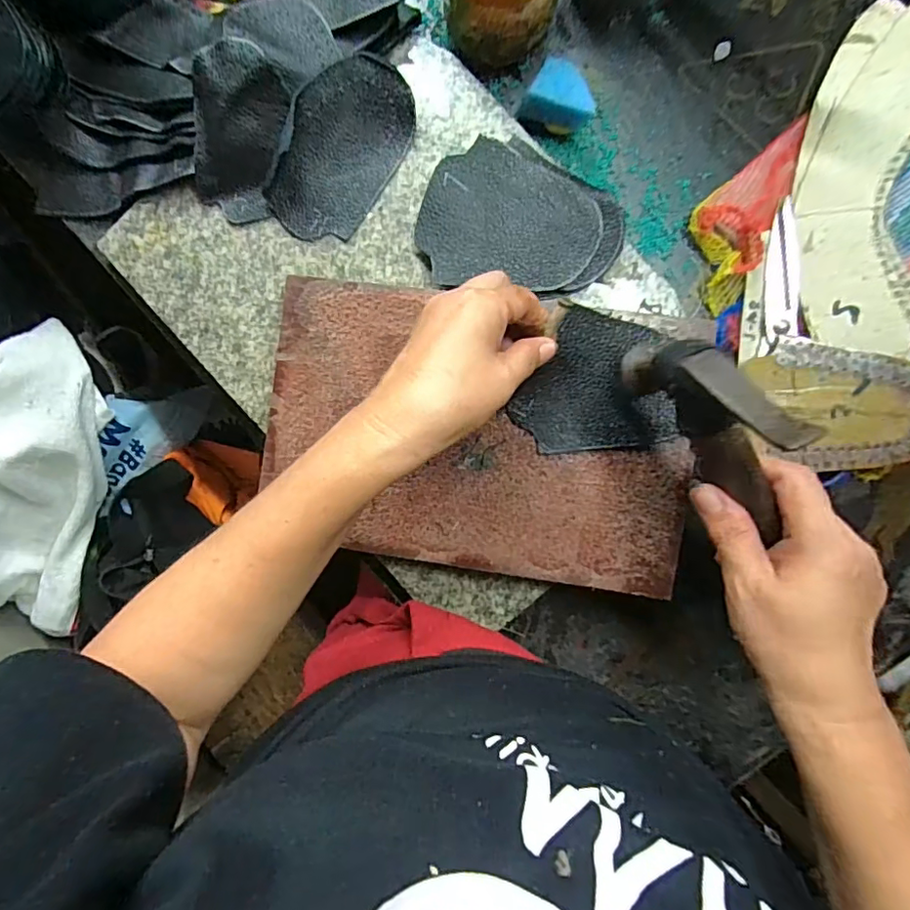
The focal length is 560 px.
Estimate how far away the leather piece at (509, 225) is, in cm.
36.6
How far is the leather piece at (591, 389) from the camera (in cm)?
35.1
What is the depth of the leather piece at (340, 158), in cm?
37.7
